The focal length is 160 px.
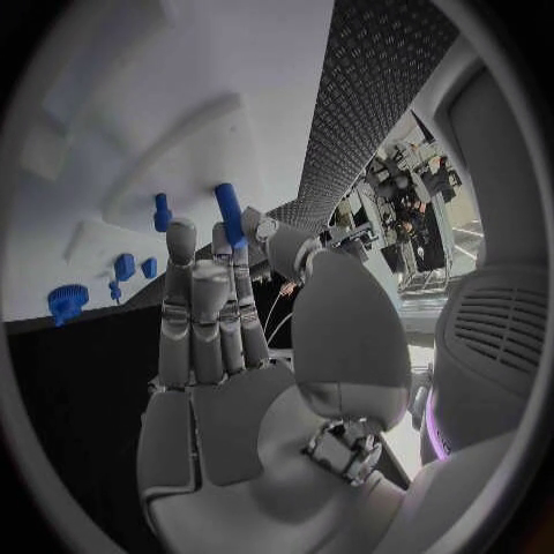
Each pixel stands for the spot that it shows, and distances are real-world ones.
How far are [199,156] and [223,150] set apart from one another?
1.6 centimetres

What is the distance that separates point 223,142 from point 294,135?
2.27 inches

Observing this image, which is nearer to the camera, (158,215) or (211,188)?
(158,215)

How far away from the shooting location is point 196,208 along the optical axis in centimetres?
12.6

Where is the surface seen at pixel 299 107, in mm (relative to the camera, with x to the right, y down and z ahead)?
(17, -89, 80)

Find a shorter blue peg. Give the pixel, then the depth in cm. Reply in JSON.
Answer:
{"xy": [161, 210], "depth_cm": 8.2}

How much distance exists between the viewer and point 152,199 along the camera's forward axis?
8.4 cm

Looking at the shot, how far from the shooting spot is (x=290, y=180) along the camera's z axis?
166 mm

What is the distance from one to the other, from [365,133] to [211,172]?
0.535 ft

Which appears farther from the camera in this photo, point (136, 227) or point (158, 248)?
point (158, 248)

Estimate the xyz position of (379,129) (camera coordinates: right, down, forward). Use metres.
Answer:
(0.121, -0.134, 0.124)

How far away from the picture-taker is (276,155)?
0.381 feet

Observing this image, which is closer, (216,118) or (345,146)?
(216,118)

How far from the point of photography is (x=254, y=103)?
2.61 inches

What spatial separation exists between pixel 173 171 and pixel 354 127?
0.533 feet

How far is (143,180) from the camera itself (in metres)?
0.07

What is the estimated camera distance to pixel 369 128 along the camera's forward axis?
4.74 inches

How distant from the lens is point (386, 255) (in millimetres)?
2543
